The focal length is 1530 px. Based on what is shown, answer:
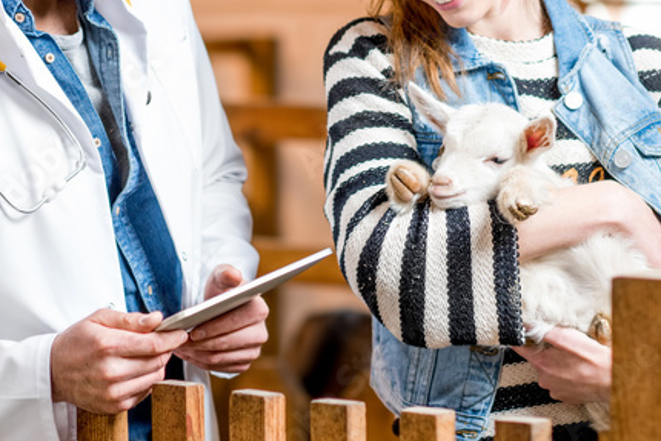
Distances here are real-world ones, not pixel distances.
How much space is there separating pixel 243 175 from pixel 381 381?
18.6 inches

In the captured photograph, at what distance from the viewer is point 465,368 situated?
5.49 ft

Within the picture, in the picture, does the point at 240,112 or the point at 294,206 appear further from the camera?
the point at 294,206

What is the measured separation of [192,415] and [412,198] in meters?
0.33

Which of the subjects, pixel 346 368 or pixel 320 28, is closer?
pixel 346 368

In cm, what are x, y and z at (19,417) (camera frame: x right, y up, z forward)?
(-33, -21, 159)

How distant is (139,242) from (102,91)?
19cm

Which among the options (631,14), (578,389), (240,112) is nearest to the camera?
(578,389)

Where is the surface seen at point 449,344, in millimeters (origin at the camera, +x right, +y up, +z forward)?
(122, -128, 1600)

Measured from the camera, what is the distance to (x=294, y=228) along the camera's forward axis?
26.9ft

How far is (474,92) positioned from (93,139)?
1.44 ft

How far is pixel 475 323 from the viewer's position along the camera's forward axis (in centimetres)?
156

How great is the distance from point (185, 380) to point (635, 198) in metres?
0.61

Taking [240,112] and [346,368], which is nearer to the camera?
[240,112]

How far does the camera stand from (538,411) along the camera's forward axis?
1.68m

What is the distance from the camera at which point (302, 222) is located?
821cm

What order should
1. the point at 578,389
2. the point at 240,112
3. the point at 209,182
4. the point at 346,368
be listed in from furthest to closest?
the point at 346,368 → the point at 240,112 → the point at 209,182 → the point at 578,389

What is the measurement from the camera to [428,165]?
5.65ft

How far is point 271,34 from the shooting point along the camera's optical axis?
8035mm

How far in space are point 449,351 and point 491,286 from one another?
0.14 metres

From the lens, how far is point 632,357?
135 centimetres

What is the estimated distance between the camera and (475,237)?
1.58 m

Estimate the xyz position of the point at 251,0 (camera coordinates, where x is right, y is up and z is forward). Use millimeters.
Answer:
(-427, 1191, 8219)
